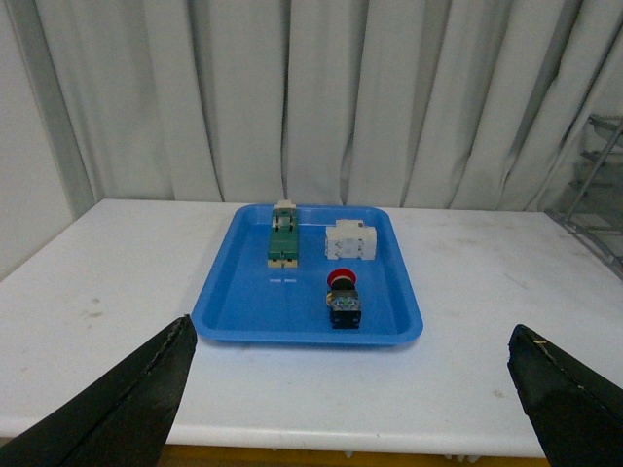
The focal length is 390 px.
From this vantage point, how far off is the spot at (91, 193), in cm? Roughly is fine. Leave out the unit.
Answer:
75
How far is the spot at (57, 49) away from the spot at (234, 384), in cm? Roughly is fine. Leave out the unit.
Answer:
59
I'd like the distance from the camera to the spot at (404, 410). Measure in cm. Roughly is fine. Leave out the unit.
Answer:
38
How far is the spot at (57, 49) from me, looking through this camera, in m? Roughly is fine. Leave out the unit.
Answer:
0.61
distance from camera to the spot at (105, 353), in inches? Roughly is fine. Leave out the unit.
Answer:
17
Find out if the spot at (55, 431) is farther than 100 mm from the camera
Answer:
no
